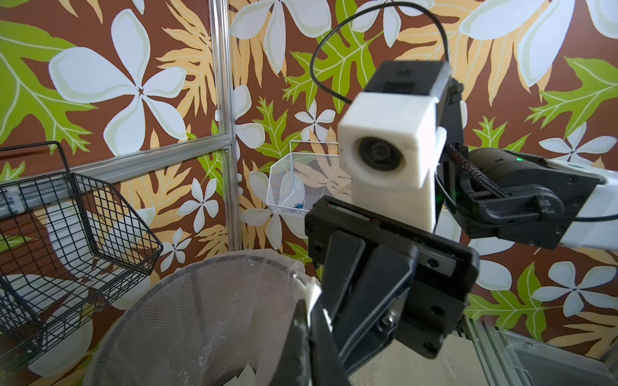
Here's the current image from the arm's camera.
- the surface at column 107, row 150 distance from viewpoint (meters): 0.358
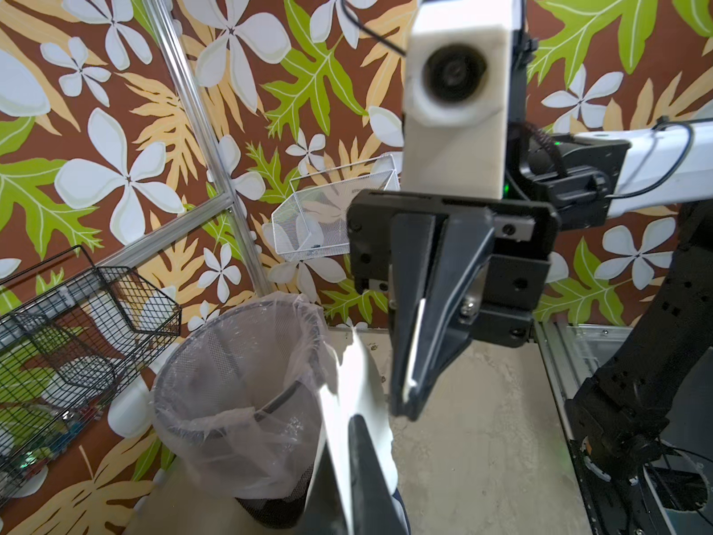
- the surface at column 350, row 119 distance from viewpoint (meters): 0.608
